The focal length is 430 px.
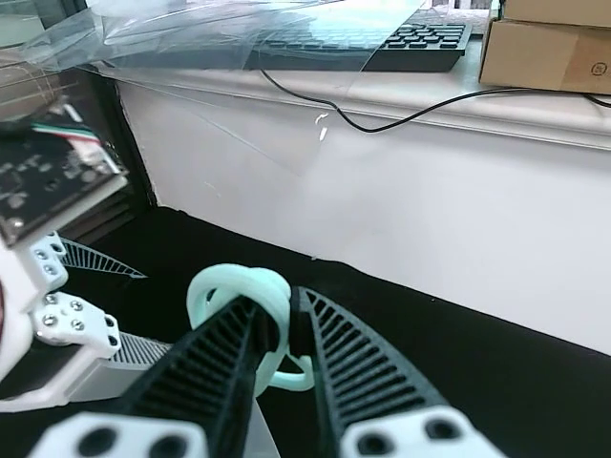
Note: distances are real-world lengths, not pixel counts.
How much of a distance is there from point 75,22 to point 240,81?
0.218 m

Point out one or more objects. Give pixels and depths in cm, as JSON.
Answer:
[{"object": "white ledge", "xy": [439, 109], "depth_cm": 37.6}, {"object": "keyboard", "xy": [420, 43], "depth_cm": 39.9}, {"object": "cardboard box", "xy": [554, 43], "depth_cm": 30.2}]

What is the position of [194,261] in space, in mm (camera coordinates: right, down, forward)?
(-170, 63, 689)

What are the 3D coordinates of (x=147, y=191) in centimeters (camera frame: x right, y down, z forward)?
(-28.8, -5.8, 81.5)

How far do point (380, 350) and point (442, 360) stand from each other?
16.83 inches

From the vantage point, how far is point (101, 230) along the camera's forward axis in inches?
30.70

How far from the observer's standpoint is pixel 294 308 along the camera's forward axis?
0.123m

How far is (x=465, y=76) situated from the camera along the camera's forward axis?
0.379m

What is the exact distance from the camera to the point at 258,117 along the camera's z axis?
536 mm

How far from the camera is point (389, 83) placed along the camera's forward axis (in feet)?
1.321

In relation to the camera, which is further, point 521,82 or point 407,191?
point 407,191

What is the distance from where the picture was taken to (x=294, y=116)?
501 millimetres

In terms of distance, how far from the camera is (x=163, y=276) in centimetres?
67.2

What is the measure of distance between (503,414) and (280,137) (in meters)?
0.385

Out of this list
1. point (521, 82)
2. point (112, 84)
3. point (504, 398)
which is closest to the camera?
point (521, 82)

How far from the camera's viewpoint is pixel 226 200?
0.683m

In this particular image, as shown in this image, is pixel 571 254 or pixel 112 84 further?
pixel 112 84

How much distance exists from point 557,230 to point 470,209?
8.0cm
